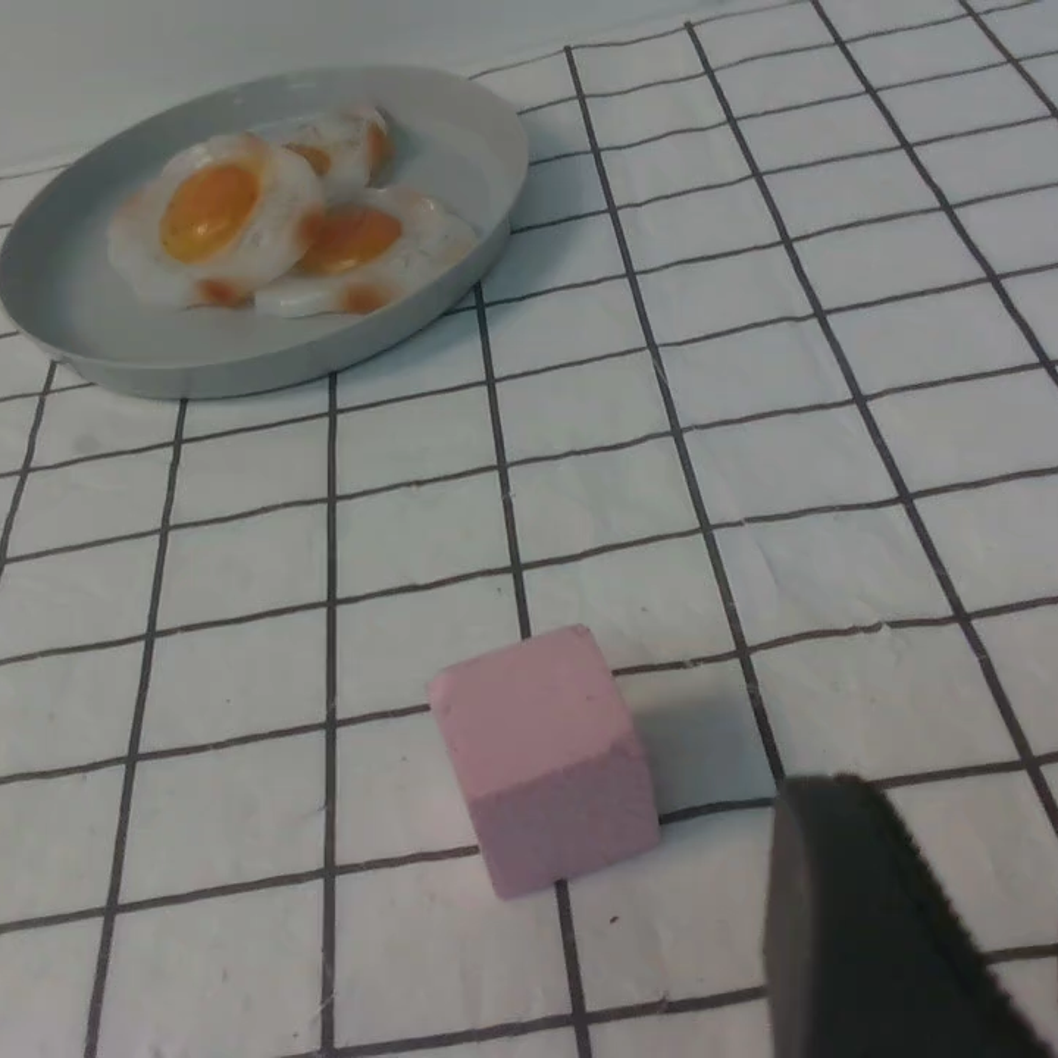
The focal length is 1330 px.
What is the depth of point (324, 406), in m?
0.401
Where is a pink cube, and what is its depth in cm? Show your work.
Position in the image: (523, 703)
Edges: (509, 647), (586, 872)
Size in the image = sqrt((586 - 509)^2 + (872 - 647)^2) = 238 px
Actual size ≈ 4.7 cm
Distance from the camera = focal length * actual size / size in the image = 1330 * 4.7 / 238 = 26.3 cm
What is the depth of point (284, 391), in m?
0.412
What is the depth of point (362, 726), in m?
0.309
